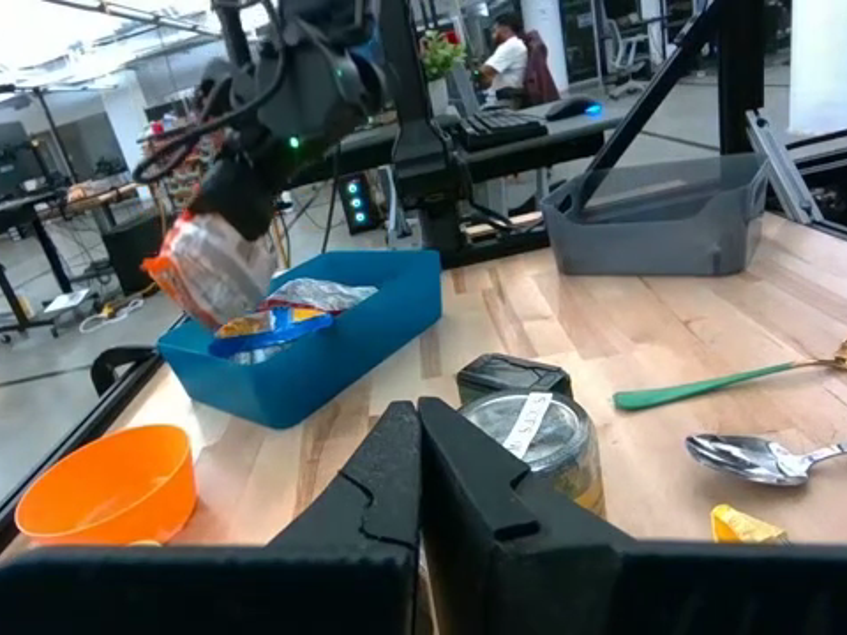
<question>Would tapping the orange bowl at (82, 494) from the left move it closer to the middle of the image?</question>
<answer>yes</answer>
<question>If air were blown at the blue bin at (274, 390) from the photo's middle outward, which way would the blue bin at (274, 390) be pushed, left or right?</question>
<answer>left</answer>
